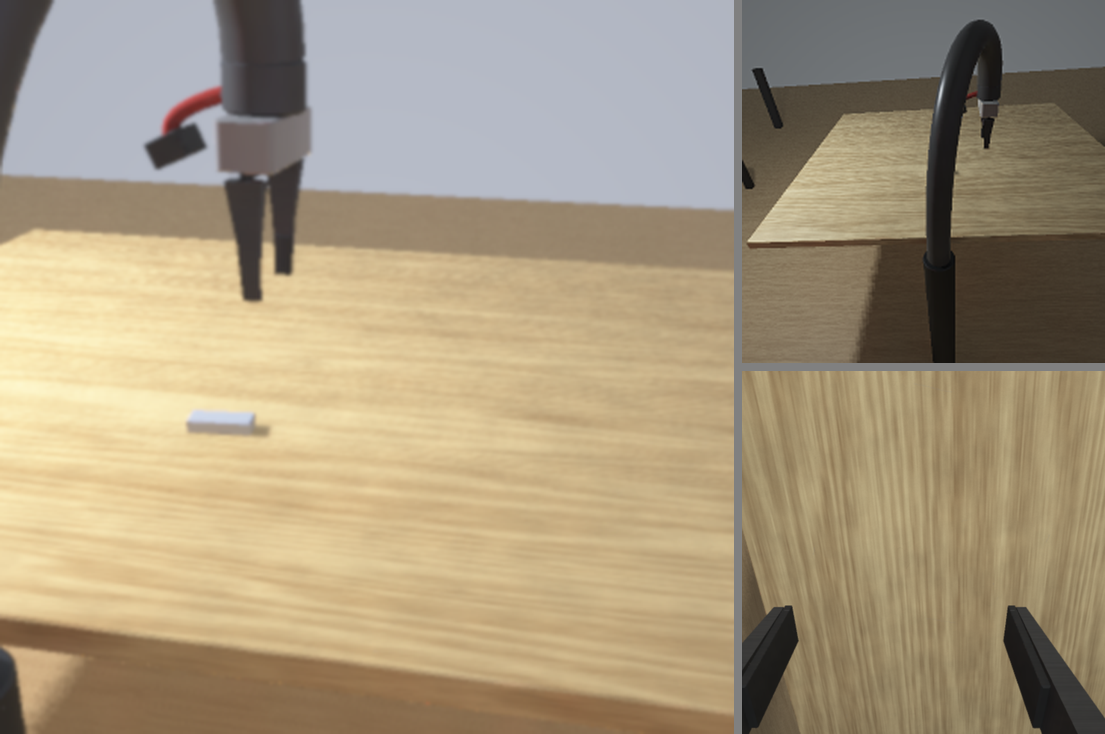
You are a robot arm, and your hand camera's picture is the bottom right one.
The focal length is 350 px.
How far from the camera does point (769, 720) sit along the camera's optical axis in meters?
1.377

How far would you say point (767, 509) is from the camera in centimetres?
33.8

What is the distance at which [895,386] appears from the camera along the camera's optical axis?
0.969 feet

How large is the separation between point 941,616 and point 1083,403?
249 mm

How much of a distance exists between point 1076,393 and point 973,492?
119 mm

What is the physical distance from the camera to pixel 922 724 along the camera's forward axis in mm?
467

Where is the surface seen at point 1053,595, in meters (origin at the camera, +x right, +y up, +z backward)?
(0.142, -0.047, -0.386)

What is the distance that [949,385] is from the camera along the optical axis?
296 mm

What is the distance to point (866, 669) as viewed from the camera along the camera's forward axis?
0.425 m

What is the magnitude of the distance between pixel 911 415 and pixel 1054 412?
12.5 centimetres

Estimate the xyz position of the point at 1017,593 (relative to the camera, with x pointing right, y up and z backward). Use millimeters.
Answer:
(103, -45, -384)

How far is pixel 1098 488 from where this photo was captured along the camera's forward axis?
337 millimetres

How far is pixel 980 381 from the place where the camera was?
0.969 feet

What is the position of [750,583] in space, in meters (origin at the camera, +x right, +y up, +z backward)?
(-0.560, -0.101, -1.116)

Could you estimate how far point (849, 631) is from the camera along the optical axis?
401 millimetres
